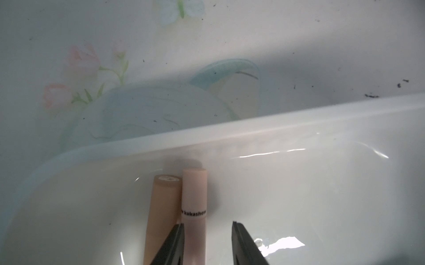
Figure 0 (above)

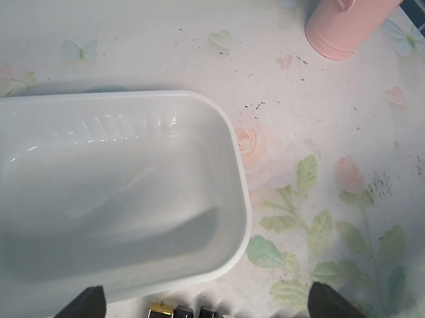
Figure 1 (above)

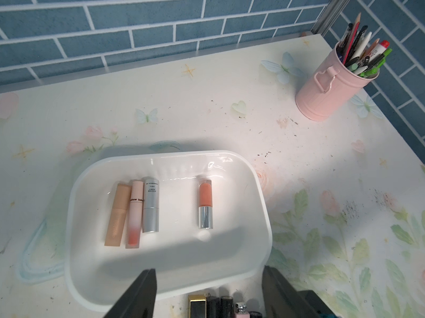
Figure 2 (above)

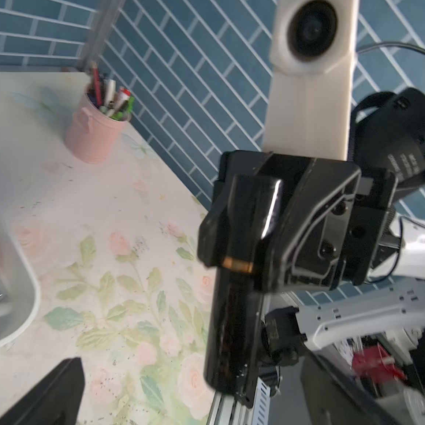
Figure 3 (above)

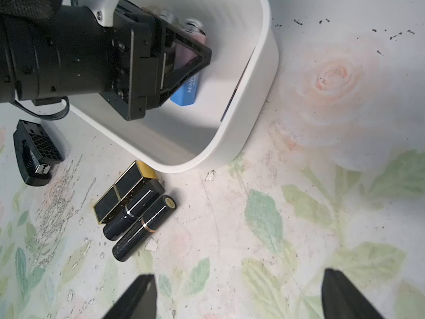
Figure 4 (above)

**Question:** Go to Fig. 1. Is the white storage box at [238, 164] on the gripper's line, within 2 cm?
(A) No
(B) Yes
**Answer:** A

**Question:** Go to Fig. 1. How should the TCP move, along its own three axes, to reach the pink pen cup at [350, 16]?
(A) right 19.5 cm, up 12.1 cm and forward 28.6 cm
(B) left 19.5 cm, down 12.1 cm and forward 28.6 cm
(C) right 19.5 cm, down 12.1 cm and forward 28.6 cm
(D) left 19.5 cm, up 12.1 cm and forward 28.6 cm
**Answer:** A

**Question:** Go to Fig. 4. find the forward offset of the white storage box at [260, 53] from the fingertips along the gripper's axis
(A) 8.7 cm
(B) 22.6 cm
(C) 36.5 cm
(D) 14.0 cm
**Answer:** D

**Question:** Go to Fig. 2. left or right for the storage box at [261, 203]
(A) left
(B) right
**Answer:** B

